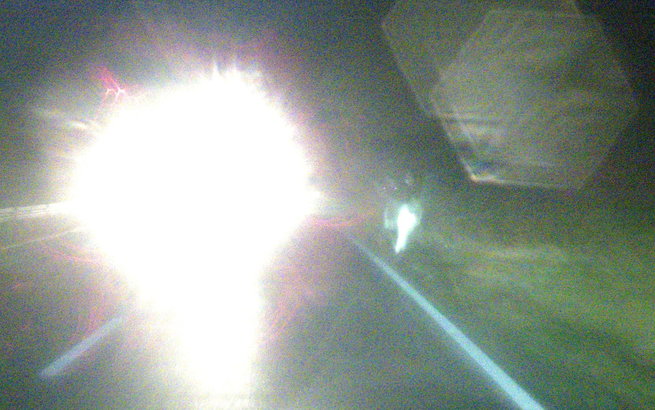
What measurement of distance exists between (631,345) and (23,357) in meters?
5.60

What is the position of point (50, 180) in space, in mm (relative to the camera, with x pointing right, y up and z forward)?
(-8275, 715, 38670)

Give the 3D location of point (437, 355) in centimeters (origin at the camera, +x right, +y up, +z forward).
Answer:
(93, -127, 1098)

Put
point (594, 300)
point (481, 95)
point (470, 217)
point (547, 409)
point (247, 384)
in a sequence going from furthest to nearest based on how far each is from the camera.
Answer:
point (481, 95)
point (470, 217)
point (594, 300)
point (247, 384)
point (547, 409)

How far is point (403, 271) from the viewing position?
21162 millimetres

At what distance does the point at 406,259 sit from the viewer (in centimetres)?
2284

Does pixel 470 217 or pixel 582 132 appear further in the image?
pixel 470 217

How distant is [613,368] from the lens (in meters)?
10.2

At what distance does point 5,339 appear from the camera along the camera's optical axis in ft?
38.8

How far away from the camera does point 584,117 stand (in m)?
27.1

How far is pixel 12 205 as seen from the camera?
99.0 feet

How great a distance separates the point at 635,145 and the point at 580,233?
114 inches

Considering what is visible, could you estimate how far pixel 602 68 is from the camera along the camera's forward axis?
2629cm

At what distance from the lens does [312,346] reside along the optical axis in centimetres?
1162

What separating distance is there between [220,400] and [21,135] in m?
23.5

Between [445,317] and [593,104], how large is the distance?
1427 cm

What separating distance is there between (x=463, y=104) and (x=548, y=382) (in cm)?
3239

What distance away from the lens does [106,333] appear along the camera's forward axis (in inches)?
496

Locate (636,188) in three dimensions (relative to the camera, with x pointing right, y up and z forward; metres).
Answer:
(4.45, 0.23, 18.65)

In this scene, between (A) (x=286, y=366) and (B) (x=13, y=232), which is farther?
(B) (x=13, y=232)

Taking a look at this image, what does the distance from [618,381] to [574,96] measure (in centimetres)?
2039

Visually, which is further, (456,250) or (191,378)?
(456,250)

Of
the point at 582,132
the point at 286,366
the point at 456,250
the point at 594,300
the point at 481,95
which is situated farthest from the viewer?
the point at 481,95
